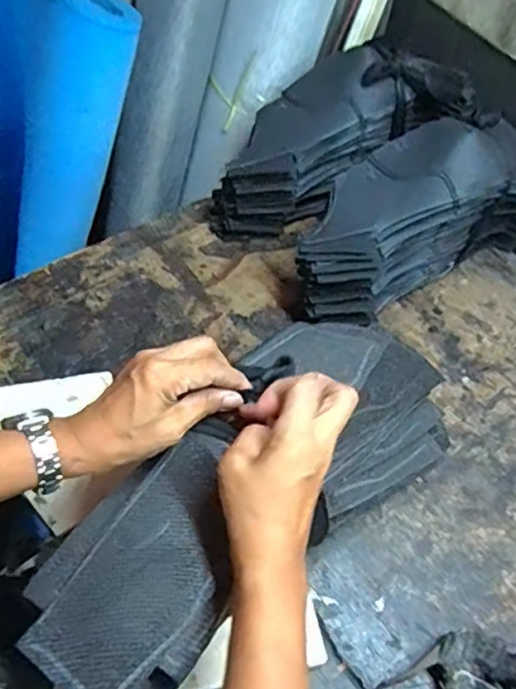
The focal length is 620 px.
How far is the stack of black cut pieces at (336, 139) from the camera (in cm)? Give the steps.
Opposite edges: (214, 229), (461, 72)
True span ≈ 33.4 cm
Span in pixels = √((461 − 214)² + (229 − 72)²) = 293 px
Depth = focal length × true span ÷ span in pixels = 620 × 33.4 ÷ 293 = 70.7 cm
